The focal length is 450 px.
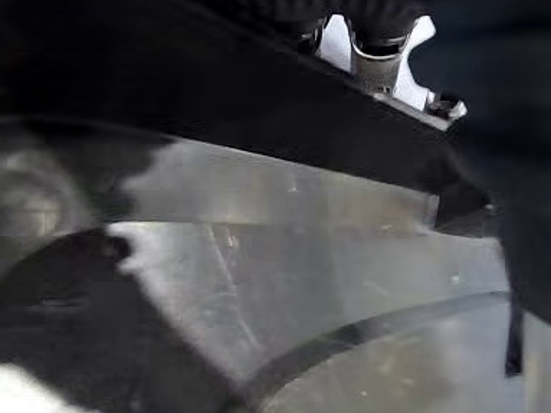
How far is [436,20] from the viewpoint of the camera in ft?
0.200

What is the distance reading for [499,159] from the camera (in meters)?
0.057

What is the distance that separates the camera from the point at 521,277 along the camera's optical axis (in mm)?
63

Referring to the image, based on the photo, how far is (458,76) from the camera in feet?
0.197

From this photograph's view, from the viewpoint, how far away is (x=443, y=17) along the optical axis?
59mm

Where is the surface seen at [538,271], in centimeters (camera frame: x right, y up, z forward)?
(3.7, -0.9, 5.9)

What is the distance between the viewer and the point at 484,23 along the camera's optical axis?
54 mm

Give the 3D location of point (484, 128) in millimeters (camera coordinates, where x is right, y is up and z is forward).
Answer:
(28, 11, 59)

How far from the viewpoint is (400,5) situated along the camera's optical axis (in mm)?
78

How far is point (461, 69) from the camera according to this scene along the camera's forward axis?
59mm

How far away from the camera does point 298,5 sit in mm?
93
